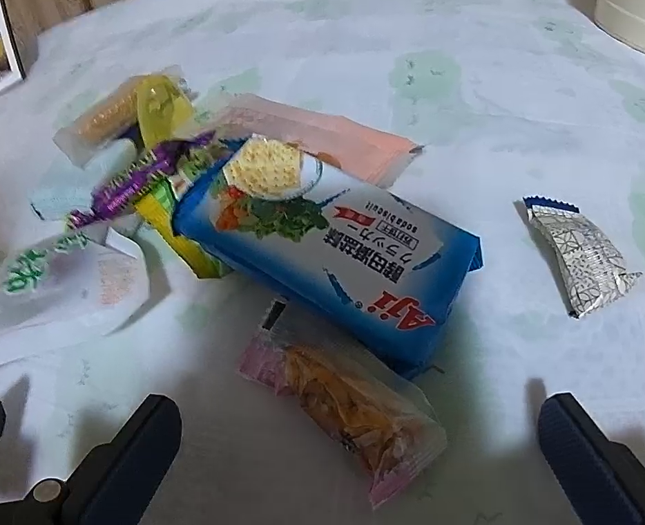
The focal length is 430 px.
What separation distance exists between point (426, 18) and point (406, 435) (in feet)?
1.053

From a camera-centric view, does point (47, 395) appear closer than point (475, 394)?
No

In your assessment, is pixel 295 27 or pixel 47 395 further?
pixel 295 27

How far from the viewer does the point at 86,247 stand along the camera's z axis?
0.145 metres

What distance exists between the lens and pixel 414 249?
0.119 meters

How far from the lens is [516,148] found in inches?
7.03

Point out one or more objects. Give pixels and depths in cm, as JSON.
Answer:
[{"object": "purple bar", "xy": [133, 182], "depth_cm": 17.0}, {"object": "blue biscuit pack", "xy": [334, 248], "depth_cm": 11.9}, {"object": "silver sachet", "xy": [579, 252], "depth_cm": 12.1}]

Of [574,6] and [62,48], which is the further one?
[62,48]

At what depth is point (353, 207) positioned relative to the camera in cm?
12.5

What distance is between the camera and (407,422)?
0.316 feet

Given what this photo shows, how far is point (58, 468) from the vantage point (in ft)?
0.372

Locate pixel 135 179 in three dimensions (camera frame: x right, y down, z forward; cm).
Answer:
(-8.2, -3.6, 17.0)

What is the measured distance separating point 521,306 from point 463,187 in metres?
0.060

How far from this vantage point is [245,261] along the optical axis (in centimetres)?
12.1

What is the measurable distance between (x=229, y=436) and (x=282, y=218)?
0.066 meters

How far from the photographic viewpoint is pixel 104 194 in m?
0.171

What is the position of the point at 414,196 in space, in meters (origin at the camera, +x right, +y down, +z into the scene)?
(0.036, -0.027, 0.166)

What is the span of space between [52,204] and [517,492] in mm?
235
